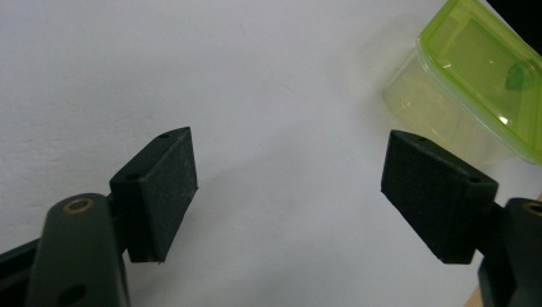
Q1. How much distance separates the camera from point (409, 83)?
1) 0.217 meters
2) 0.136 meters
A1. 1

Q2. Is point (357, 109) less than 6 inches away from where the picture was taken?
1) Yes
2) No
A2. 2

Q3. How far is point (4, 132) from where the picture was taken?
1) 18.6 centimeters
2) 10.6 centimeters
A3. 2

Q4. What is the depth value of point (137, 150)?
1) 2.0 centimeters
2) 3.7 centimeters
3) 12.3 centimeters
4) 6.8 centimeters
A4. 3

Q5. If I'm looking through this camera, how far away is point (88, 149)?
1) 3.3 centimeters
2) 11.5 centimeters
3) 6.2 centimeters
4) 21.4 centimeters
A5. 2

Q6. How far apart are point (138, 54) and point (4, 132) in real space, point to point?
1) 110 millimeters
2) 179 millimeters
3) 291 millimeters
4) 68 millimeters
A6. 4

